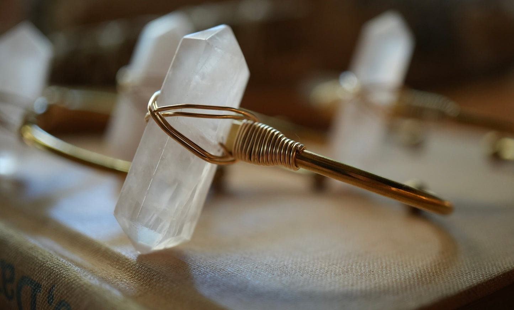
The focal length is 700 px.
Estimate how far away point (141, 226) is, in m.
0.100
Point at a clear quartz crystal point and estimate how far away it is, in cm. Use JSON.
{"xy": [168, 161], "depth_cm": 10.0}
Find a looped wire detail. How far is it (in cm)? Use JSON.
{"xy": [183, 139], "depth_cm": 9.8}
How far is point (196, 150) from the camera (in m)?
0.098
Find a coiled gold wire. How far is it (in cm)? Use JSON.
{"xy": [265, 146], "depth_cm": 10.0}
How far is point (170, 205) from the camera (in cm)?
10.1
